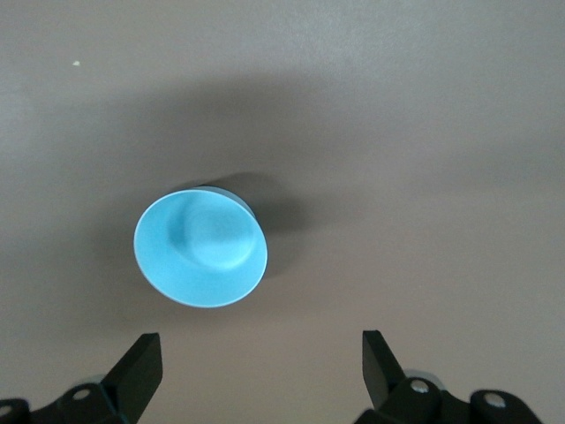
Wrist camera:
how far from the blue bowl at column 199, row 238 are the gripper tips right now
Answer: 0.209 m
